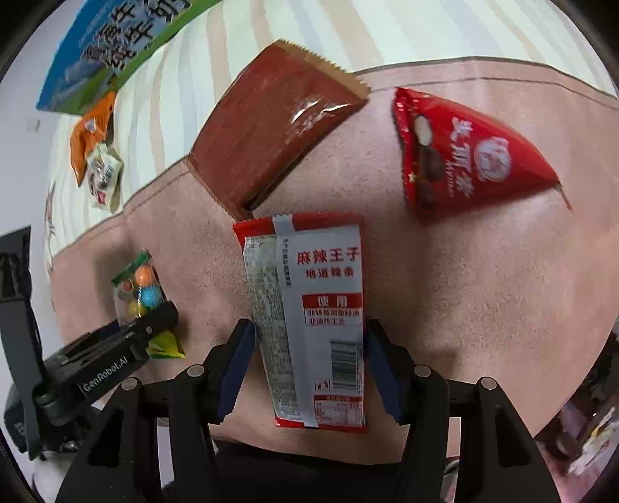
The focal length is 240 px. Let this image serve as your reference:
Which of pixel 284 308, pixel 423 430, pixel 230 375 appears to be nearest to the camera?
pixel 423 430

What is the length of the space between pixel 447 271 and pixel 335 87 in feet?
0.303

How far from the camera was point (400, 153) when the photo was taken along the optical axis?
0.087 meters

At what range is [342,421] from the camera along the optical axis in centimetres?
10.6

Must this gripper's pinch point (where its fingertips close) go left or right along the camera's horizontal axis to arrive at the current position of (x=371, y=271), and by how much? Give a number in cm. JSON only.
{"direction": "right", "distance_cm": 2.7}

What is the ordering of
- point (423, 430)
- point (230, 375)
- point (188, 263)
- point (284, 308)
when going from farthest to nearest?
point (188, 263), point (284, 308), point (230, 375), point (423, 430)

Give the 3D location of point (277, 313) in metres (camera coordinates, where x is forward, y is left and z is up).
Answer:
(0.101, 0.013, -0.023)

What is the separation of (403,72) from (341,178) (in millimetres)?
62

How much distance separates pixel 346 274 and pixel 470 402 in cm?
6.6

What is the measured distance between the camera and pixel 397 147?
87 millimetres

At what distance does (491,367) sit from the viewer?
3.54 inches

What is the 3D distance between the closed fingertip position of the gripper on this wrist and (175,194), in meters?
0.122

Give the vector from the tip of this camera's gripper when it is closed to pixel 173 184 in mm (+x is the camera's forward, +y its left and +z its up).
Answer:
(8, 93, 89)

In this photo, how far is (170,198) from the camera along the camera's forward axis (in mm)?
140

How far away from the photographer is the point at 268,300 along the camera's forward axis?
3.98 inches

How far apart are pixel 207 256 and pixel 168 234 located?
0.041 metres

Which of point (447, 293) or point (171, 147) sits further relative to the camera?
point (171, 147)

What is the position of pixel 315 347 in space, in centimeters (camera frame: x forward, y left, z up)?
(9.9, -0.3, -3.8)

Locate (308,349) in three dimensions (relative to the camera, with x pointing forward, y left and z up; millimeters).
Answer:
(101, 0, -39)

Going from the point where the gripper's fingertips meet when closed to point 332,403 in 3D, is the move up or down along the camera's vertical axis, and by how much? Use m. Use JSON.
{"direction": "down", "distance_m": 0.035}

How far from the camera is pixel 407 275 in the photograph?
0.319 ft

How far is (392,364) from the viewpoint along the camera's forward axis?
72 millimetres

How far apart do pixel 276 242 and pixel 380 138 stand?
6.2 centimetres

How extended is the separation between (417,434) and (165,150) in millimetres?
198

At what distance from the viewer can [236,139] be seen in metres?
0.101
